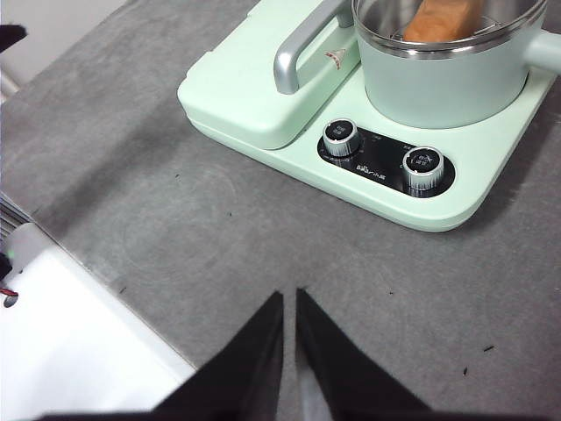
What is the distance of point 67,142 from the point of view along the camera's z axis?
610 mm

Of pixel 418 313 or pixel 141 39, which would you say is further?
pixel 141 39

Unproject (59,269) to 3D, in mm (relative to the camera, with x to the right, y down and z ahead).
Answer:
(-273, 72, 474)

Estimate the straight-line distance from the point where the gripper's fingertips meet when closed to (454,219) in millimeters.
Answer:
244

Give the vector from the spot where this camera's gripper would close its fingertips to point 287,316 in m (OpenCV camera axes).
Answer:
(-0.001, 0.070, 0.245)

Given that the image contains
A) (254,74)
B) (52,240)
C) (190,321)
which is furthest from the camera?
(52,240)

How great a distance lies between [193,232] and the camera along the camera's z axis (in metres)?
0.451

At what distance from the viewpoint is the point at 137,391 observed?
1.204ft

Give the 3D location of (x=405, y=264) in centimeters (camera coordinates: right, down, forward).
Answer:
(10.9, 5.1, 36.5)

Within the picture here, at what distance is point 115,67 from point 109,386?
0.543 meters

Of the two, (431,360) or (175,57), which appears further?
(175,57)

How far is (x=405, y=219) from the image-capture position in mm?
340

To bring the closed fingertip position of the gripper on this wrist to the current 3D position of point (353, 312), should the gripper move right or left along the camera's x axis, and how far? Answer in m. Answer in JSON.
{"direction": "right", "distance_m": 0.058}

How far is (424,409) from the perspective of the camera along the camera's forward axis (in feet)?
0.217

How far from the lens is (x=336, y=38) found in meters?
0.418

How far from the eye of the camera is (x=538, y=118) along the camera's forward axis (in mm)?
412

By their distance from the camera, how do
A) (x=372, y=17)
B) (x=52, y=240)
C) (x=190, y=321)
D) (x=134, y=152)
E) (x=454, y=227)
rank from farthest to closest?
(x=134, y=152) > (x=52, y=240) > (x=190, y=321) > (x=372, y=17) > (x=454, y=227)

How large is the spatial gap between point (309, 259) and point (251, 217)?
0.292 feet

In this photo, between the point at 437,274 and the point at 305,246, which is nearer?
the point at 437,274

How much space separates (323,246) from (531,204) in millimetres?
195

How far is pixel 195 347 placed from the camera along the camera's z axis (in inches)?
14.77

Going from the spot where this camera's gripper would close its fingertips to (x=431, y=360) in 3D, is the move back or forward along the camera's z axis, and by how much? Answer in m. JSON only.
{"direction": "forward", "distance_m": 0.194}

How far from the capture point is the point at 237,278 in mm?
404

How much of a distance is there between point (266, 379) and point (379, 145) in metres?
0.320

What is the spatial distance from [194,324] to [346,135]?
236 mm

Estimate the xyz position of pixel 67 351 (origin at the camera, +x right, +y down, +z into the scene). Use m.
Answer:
(-0.227, 0.147, 0.409)

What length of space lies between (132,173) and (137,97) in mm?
162
